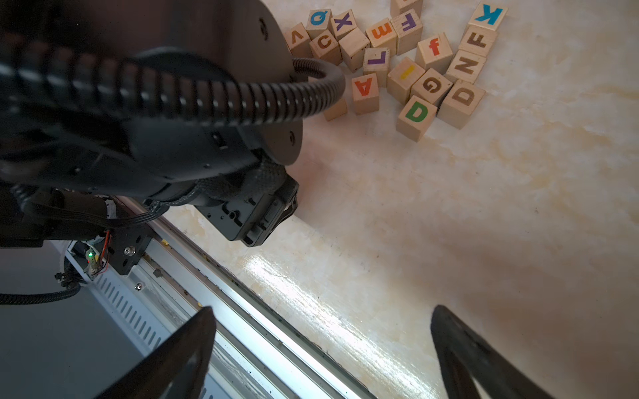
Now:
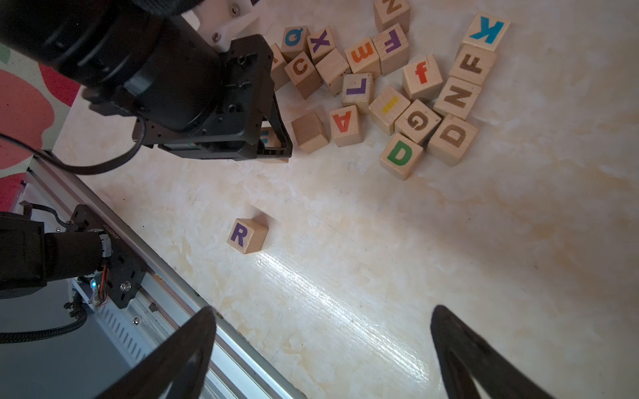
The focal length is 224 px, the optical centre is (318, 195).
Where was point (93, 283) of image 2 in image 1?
[89, 254]
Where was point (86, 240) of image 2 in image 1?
[91, 203]
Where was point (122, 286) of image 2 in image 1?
[126, 251]
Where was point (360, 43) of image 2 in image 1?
[379, 23]
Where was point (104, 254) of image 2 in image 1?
[108, 218]
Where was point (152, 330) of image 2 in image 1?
[156, 295]
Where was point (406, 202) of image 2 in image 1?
[419, 161]
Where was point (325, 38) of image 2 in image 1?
[348, 19]
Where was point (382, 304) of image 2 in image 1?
[398, 253]
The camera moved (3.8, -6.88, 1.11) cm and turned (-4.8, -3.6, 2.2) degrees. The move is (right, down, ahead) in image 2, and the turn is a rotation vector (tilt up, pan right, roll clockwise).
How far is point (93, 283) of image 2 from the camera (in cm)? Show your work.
In image 1: (89, 254)
Lens distortion: small
With the camera's turn undone = (89, 254) rotated by (4.8, 3.6, -2.2) degrees = (122, 239)
Shift in y = 239 − 283 = -44 px
Pixels from centre = 239 − 195 = 44 px
Depth = (focal length × move down − pixels from centre × move ahead) / shift = (224 × (-6.88) − 44 × 1.11) / (-44) = (-1541.12 − 48.84) / (-44) = -1589.96 / (-44) = 36.1 cm
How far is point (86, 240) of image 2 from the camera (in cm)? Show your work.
In image 1: (91, 203)
Lens distortion: small
With the camera's turn undone = (91, 203) rotated by (4.8, 3.6, -2.2) degrees = (118, 192)
Shift in y = 192 − 240 = -48 px
Pixels from centre = 192 − 195 = -3 px
Depth = (focal length × move down − pixels from centre × move ahead) / shift = (224 × (-6.88) − (-3) × 1.11) / (-48) = (-1541.12 − (-3.33)) / (-48) = -1537.79 / (-48) = 32.0 cm
